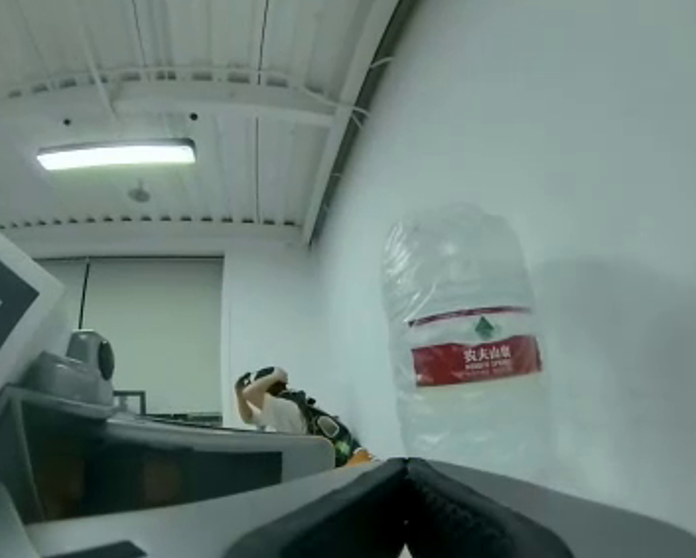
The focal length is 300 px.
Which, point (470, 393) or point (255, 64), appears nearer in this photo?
point (470, 393)

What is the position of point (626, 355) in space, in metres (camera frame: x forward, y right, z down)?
(0.316, 0.416, 0.109)

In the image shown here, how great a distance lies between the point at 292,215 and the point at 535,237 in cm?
311.3

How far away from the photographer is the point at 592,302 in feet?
1.272

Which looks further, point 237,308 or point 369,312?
point 237,308

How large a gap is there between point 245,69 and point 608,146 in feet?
6.685

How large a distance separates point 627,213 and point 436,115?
808 mm

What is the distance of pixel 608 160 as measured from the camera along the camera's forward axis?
36.5cm

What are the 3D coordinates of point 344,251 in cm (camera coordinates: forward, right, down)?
(219.3, -3.2, -20.2)

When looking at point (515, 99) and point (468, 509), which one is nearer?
point (468, 509)

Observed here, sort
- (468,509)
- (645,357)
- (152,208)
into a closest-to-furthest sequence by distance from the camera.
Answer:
1. (468,509)
2. (645,357)
3. (152,208)

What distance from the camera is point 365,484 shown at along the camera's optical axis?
8.1cm

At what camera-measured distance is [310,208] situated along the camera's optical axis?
2.910 meters

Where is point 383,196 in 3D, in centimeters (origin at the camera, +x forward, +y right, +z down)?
(145.2, 16.6, -41.2)

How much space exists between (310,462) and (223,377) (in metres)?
3.160

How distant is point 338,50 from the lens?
1.612 meters

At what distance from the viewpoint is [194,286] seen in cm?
329.1

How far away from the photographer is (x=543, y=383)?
0.360 meters

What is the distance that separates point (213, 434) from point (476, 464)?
1.209ft

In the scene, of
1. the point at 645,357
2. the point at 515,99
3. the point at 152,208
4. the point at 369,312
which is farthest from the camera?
the point at 152,208

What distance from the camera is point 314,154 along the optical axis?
2.510 metres

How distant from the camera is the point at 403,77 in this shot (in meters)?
1.305

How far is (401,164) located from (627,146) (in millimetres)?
997
